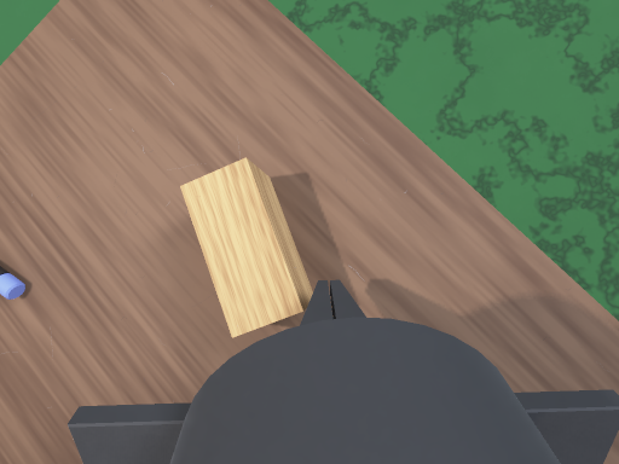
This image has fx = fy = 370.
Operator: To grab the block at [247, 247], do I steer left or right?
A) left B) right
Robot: A) left
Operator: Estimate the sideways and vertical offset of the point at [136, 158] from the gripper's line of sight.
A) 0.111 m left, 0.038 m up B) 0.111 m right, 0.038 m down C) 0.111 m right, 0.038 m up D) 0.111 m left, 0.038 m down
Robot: A) 0.111 m left, 0.038 m up
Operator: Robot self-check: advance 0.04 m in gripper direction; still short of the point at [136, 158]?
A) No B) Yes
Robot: B) Yes
